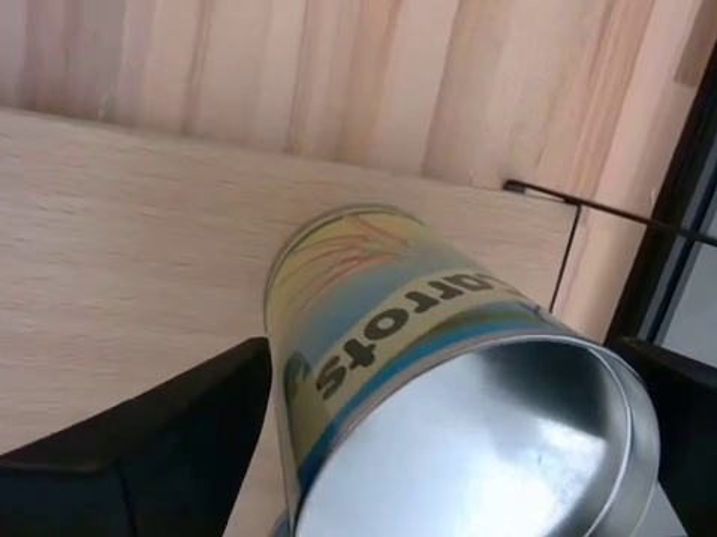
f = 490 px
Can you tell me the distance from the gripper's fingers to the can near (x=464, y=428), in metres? about 0.018 metres
